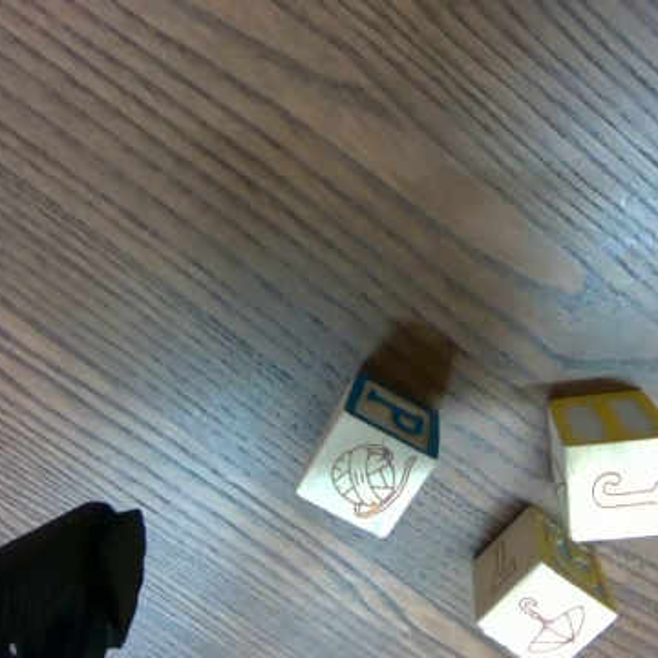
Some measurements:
Query: Cutting a strip off one side of this photo to lose the small picture cube at <371, 459> but keep the small wooden cube at <543, 593>, which side should I cut, right or left?
Result: left
Query: If you extend the line from the small wooden cube at <543, 593> through the small picture cube at <371, 459> beyond the small picture cube at <371, 459>, does it keep heading left or right horizontally?
Result: left
Query: Measuring in pixels up from the bottom edge of the photo, is the small wooden cube at <543, 593> at a lesser height than the small picture cube at <371, 459>?
Result: yes
Query: If a loop walks image rows from top to bottom, which of the small wooden cube at <543, 593> or the small picture cube at <371, 459> does it hit last?
Result: the small wooden cube
